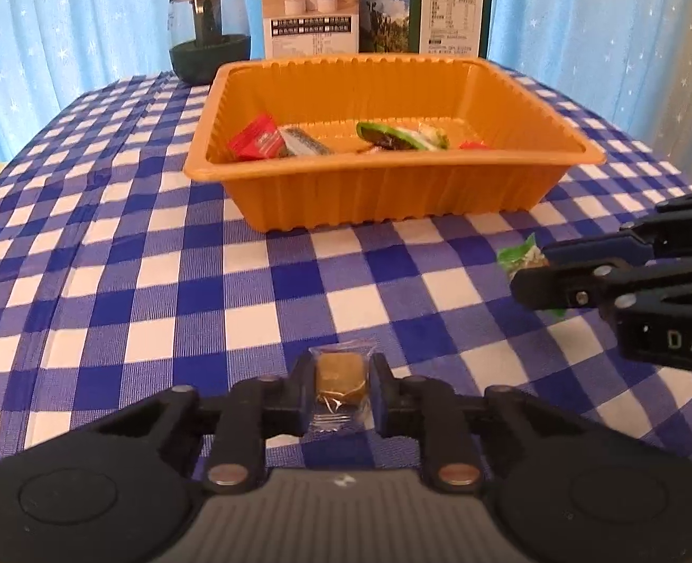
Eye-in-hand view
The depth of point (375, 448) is 154 mm.
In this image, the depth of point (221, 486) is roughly 58 mm.
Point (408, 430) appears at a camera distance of 95 mm.
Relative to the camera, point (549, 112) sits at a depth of 268 mm.
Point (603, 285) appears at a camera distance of 112 mm.
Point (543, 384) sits 175 mm from the camera.
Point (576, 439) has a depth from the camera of 64 mm.
